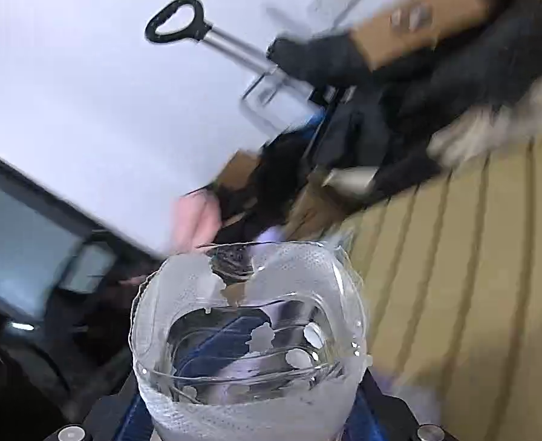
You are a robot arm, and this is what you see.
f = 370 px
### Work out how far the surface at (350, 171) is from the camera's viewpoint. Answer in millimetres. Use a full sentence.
The surface at (350, 171) has a depth from the camera of 673 mm.

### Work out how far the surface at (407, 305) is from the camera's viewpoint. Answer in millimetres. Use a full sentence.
The surface at (407, 305) has a depth from the camera of 342 mm.

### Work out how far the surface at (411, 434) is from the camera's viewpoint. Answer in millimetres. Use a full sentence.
The surface at (411, 434) has a depth from the camera of 73 mm.

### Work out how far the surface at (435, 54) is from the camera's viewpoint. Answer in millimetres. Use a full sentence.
The surface at (435, 54) has a depth from the camera of 438 mm.

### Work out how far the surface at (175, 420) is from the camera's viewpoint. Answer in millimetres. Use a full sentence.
The surface at (175, 420) has a depth from the camera of 78 mm.

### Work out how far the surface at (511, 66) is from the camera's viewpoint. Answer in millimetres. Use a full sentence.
The surface at (511, 66) has a depth from the camera of 284 mm.

